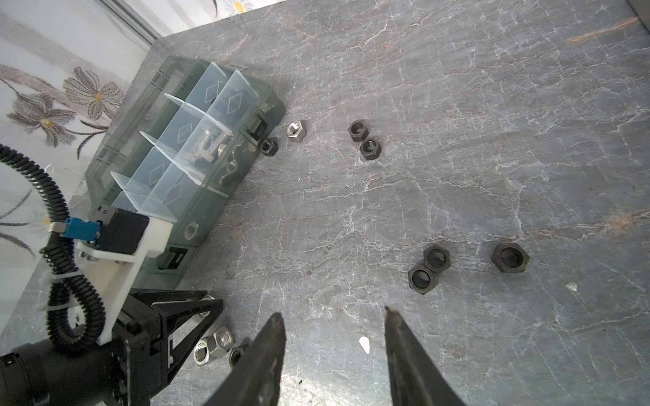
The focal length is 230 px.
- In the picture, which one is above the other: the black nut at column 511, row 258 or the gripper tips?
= The black nut at column 511, row 258.
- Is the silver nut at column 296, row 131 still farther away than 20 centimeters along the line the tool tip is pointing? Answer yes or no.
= Yes.
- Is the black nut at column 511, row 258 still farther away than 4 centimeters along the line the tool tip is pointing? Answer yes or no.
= Yes.
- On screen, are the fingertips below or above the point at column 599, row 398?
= Above.
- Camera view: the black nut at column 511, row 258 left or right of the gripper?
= right
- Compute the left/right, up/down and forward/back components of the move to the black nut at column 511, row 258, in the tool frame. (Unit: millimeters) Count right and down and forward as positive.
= [144, 38, 80]
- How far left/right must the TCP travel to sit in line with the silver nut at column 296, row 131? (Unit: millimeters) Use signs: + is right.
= -46
